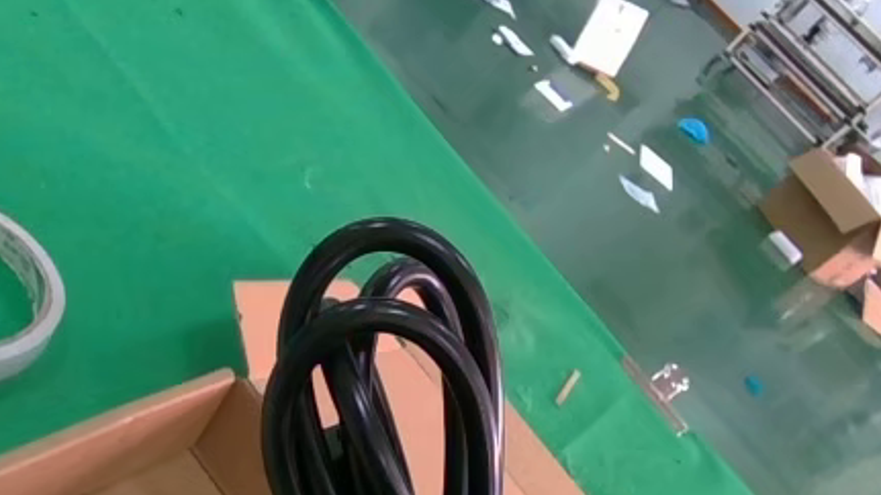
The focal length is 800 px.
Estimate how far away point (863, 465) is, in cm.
310.9
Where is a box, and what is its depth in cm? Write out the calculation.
Pixel: (816, 207)
Edges: (788, 174), (873, 271)
Span in the image = √((873 - 788)² + (271 - 174)²) = 129 px
Physical span ≈ 60.3 cm
Depth = focal length · physical span / span in the image = 800 · 60.3 / 129 = 374.0 cm
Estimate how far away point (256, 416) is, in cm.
33.1
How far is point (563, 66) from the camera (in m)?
3.788
